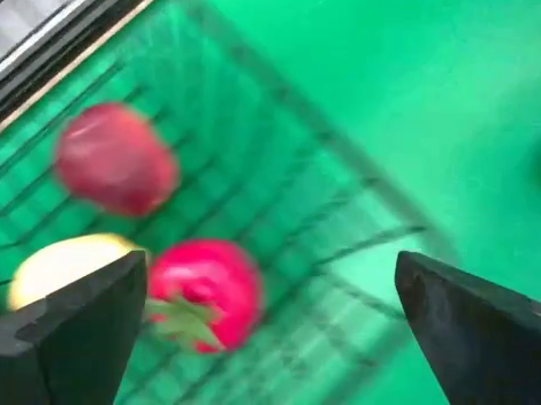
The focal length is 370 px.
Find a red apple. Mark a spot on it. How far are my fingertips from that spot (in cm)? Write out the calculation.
Where the fingertips would meet: at (275, 266), depth ≈ 11.0 cm
Red apple: at (115, 159), depth ≈ 22.5 cm
Forward = object depth - fingertip depth = 22.5 - 11.0 = 11.5 cm
Right of the fingertips ≈ -8.5 cm
Down from the fingertips ≈ -4.5 cm
Distance = sqrt(forward^2 + right^2 + down^2) = sqrt(11.5^2 + (-8.5)^2 + (-4.5)^2) = 15.0 cm
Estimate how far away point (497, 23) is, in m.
0.29
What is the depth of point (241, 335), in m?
0.22
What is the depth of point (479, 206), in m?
0.27
